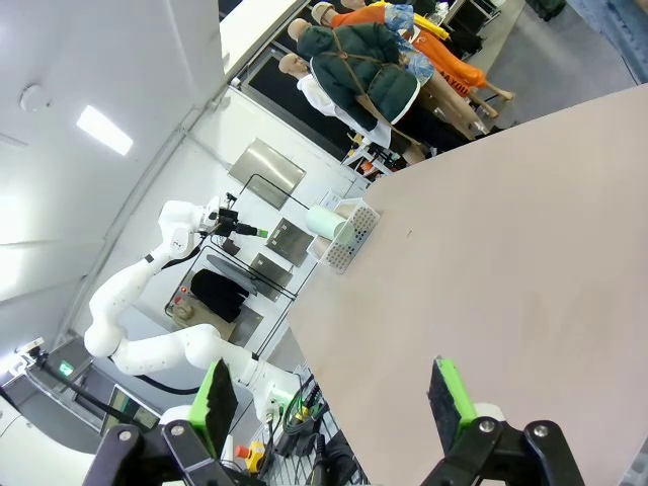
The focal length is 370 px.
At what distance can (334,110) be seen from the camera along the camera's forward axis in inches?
93.19

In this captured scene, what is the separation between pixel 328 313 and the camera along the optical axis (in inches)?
34.98

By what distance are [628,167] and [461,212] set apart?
0.319 m

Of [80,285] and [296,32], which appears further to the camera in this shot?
[80,285]

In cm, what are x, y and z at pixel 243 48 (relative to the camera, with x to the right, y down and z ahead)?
(-103.2, -265.0, 408.8)

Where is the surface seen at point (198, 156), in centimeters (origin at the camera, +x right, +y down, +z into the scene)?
(-154.4, -123.2, 423.5)

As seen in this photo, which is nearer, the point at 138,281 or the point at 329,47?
the point at 138,281

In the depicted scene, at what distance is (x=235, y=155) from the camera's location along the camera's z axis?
4.324m

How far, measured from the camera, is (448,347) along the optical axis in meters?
0.425

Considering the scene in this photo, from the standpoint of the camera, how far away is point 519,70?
9.130ft

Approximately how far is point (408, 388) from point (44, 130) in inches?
100.24

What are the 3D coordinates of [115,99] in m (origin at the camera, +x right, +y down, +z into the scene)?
(-1.635, -1.231, 2.380)

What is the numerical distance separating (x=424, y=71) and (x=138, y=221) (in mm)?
3600

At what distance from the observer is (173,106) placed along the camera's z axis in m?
3.465

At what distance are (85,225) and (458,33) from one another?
5.169 m

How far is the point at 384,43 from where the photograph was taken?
201.0cm

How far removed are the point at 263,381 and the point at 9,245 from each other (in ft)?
7.980

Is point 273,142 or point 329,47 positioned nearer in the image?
point 329,47

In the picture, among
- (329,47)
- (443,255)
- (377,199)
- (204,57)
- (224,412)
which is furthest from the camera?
(204,57)

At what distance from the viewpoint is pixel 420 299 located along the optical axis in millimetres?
555

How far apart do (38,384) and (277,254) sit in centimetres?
307.0

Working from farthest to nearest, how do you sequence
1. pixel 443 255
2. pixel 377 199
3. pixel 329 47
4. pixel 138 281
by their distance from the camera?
1. pixel 329 47
2. pixel 377 199
3. pixel 138 281
4. pixel 443 255

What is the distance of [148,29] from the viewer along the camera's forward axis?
2104 mm
